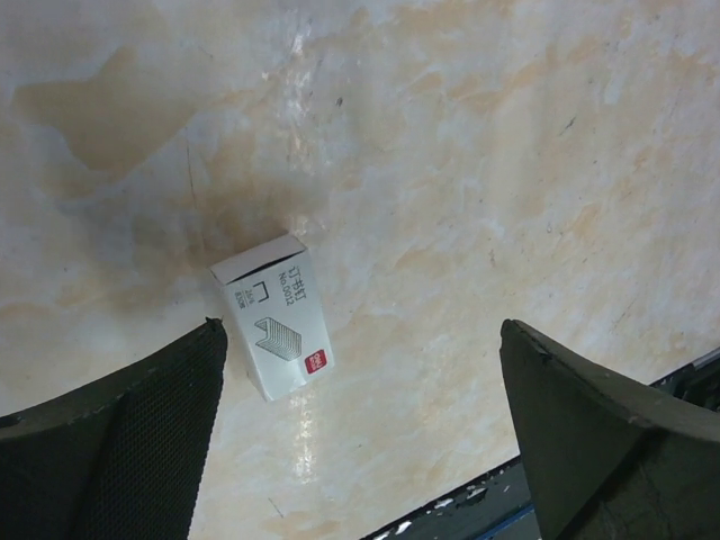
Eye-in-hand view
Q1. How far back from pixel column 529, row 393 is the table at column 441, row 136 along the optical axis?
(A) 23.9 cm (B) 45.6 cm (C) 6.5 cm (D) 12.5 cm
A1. (C)

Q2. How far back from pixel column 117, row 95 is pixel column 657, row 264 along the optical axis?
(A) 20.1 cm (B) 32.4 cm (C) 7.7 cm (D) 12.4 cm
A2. (A)

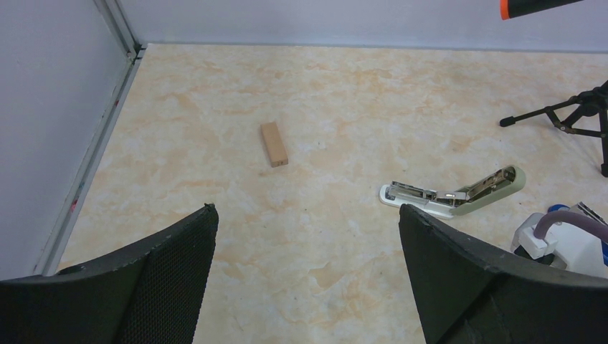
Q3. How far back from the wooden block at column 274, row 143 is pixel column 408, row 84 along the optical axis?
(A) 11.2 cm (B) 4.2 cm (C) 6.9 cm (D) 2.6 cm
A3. (A)

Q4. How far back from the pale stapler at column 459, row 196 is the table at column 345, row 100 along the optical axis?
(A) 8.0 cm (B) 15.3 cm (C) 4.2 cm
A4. (B)

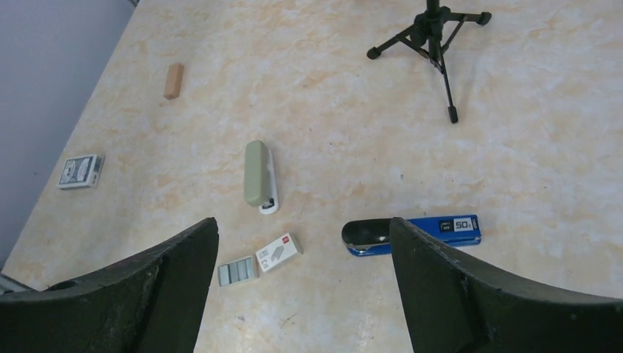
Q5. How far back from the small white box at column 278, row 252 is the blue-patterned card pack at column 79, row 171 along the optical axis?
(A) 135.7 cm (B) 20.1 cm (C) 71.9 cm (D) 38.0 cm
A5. (B)

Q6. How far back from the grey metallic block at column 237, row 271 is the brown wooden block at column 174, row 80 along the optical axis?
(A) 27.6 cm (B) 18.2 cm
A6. (B)

